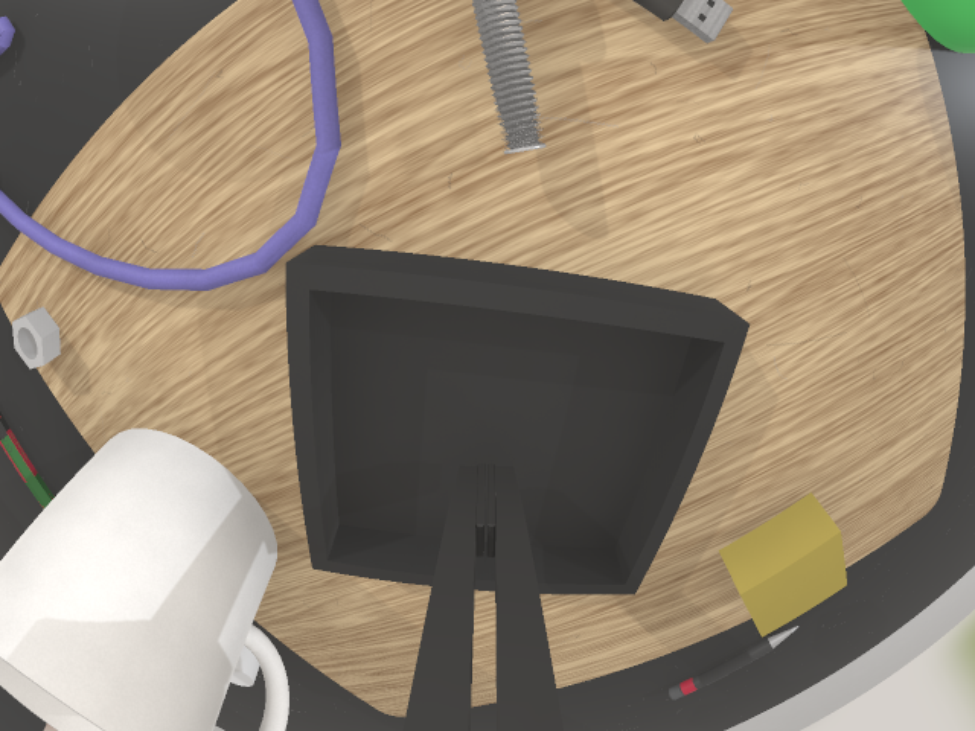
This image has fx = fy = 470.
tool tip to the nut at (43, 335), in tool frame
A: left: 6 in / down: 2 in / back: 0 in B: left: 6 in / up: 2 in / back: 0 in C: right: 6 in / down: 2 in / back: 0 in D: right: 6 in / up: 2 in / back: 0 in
B: left: 6 in / up: 2 in / back: 0 in
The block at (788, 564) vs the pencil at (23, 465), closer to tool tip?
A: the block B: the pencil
A: the block
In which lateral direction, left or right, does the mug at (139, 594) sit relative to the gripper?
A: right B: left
B: left
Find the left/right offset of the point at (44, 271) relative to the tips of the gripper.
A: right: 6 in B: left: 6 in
B: left: 6 in
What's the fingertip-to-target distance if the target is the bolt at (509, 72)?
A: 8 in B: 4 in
B: 4 in
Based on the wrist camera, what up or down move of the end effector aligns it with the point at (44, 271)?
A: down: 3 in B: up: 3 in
B: up: 3 in
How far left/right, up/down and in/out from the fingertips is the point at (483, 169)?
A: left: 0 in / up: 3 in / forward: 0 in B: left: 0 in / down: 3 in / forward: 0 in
A: left: 0 in / up: 3 in / forward: 0 in
